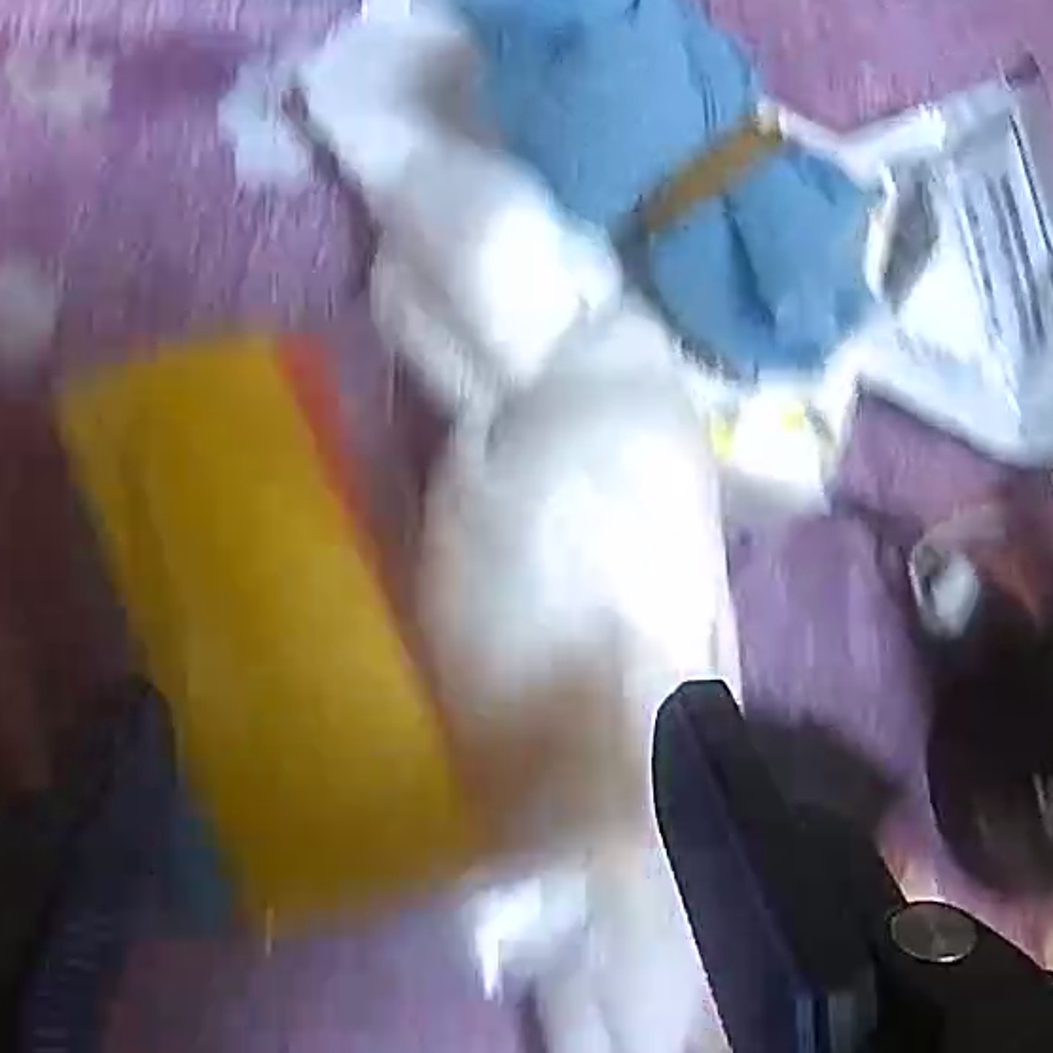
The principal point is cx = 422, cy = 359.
Q: What are the coordinates, in cm, of the yellow flat pack in a camera-centered frame with axes x right, y down, z forward?
A: (-1.7, 2.7, 14.8)
